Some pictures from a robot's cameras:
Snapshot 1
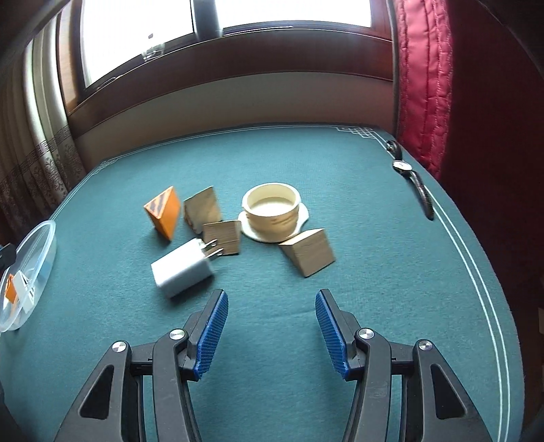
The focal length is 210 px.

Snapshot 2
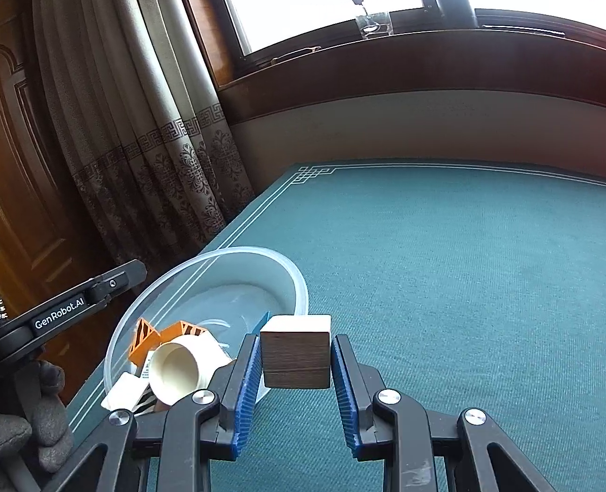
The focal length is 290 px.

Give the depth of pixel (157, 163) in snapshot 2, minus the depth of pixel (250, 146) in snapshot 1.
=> 0.383 metres.
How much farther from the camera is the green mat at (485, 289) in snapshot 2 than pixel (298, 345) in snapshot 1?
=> 0.104 metres.
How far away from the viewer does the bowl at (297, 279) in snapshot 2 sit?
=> 0.258 metres.
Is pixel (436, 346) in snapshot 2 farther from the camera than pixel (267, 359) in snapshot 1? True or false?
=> True.
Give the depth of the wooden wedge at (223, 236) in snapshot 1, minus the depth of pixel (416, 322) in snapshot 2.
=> -0.055 metres.
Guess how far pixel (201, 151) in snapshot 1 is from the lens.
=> 0.336 metres.
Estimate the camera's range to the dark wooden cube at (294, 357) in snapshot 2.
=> 0.109 metres.
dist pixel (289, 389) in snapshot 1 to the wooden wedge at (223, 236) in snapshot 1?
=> 0.121 metres.
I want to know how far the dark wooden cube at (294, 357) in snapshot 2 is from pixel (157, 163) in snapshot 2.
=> 0.769 metres.
